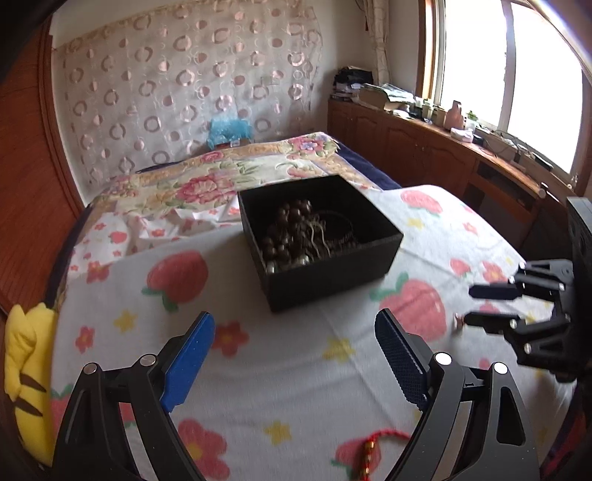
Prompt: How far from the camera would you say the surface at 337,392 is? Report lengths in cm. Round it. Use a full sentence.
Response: The depth of the surface at 337,392 is 15 cm.

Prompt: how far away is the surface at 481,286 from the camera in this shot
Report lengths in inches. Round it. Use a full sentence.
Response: In this image, the depth of the surface at 481,286 is roughly 6 in.

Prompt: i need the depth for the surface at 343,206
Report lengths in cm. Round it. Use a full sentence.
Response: The surface at 343,206 sits 27 cm from the camera.

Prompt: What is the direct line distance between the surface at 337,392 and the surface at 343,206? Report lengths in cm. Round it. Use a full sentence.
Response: The surface at 343,206 lies at a distance from the surface at 337,392 of about 21 cm.

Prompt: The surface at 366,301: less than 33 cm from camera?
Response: yes

